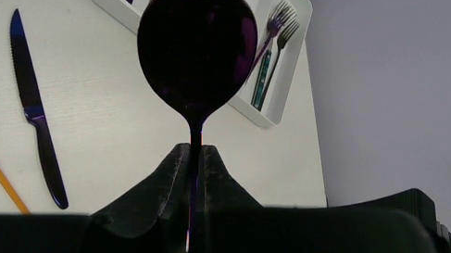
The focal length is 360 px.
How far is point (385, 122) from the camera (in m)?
0.691
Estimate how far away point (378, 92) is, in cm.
69.2
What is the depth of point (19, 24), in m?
0.368
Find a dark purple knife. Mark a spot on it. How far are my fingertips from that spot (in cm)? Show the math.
Where the fingertips would meet: pixel (193, 152), depth ≈ 14.9 cm
Dark purple knife: pixel (21, 58), depth ≈ 36.7 cm
Forward = object depth - fingertip depth = 36.7 - 14.9 = 21.8 cm
Right of the fingertips ≈ -18.3 cm
Down from the fingertips ≈ -7.1 cm
Distance = sqrt(forward^2 + right^2 + down^2) = sqrt(21.8^2 + (-18.3)^2 + (-7.1)^2) = 29.3 cm
